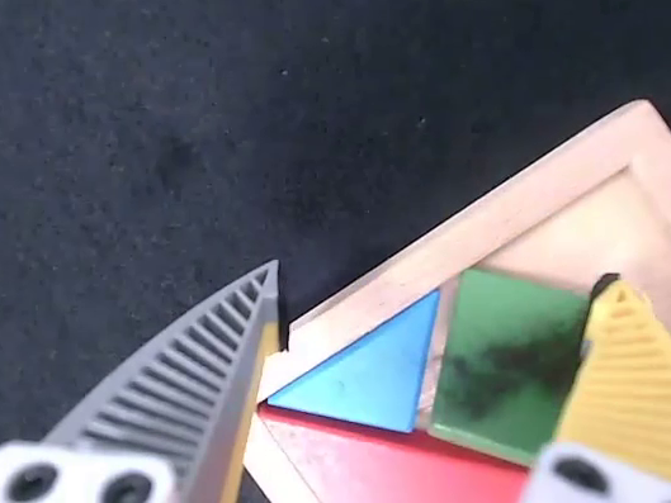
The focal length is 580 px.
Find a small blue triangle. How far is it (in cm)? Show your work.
Location: (368, 366)
Endpoints: (351, 344), (407, 431)
Size in the image = √((407 - 351)² + (431 - 344)²) = 103 px
Real size ≈ 2.4 cm
Distance = focal length × real size / size in the image = 580 × 2.4 / 103 = 13.5 cm
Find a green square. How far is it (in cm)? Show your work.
Location: (506, 357)
Endpoints: (486, 454), (528, 279)
Size in the image = √((528 - 486)² + (454 - 279)²) = 180 px
Real size ≈ 4.2 cm
Distance = focal length × real size / size in the image = 580 × 4.2 / 180 = 13.5 cm
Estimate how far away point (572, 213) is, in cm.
12.3
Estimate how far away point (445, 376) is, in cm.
12.9
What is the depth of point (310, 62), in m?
0.13
